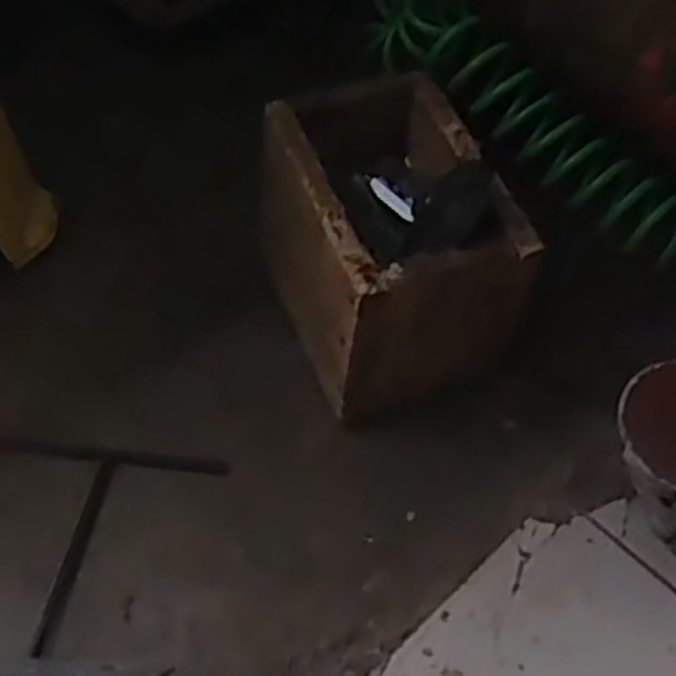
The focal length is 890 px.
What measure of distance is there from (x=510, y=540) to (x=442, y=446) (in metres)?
0.095

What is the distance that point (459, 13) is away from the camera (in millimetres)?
694

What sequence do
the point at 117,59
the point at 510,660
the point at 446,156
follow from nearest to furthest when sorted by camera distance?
1. the point at 510,660
2. the point at 446,156
3. the point at 117,59

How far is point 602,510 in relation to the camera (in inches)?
26.48

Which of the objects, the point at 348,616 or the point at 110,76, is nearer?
the point at 348,616

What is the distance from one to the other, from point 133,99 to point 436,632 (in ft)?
2.081

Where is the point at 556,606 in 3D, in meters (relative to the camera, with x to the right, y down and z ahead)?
(0.153, 0.188, 0.625)

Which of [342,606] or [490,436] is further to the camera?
[490,436]

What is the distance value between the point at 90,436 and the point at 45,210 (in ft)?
0.732

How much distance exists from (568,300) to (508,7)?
0.759 feet

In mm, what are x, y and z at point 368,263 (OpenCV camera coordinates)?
(20, -49, 585)

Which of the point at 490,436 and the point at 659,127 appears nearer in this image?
the point at 659,127

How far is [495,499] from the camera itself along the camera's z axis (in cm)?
68.4

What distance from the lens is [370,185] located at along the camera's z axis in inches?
26.55

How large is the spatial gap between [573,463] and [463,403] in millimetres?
98

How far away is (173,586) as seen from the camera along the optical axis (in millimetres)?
624

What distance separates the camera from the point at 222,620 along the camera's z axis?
61.6cm

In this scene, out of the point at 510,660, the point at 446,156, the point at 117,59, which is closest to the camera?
the point at 510,660

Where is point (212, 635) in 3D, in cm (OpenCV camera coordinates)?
(-8.5, 20.2, 60.9)

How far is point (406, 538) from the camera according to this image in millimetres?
657

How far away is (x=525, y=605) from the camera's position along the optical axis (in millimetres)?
625

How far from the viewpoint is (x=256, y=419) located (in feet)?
2.296

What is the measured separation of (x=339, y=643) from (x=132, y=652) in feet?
0.454
